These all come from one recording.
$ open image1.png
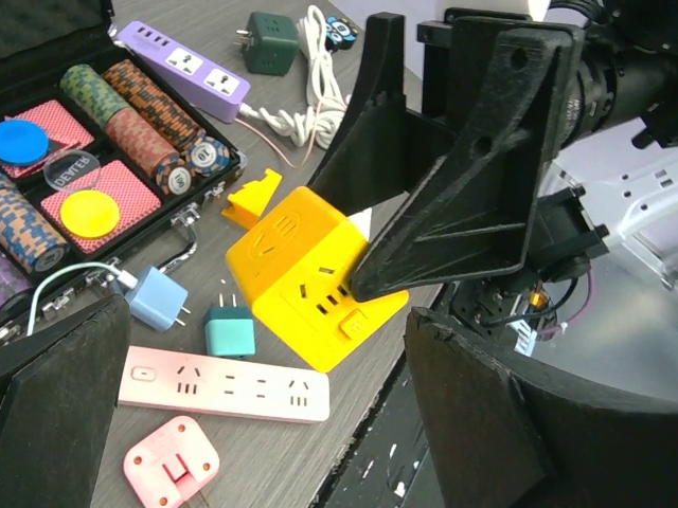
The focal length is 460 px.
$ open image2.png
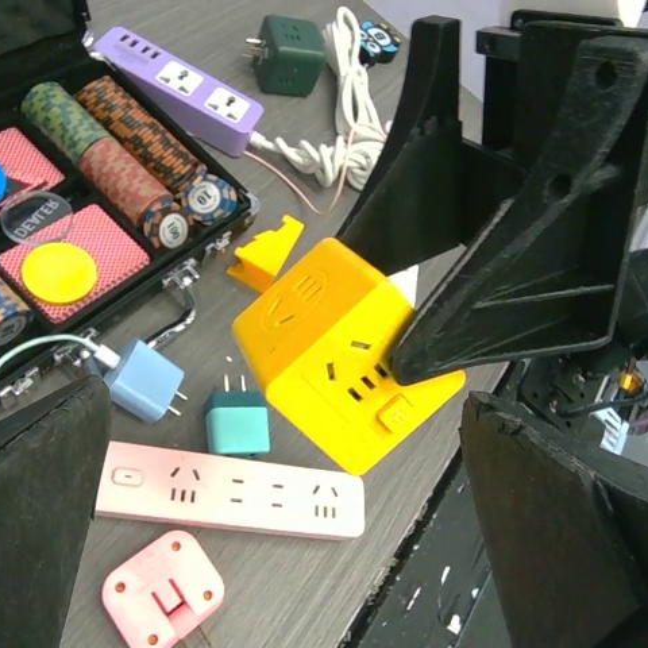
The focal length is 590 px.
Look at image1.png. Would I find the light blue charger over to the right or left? Left
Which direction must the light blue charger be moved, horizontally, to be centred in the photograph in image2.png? Right
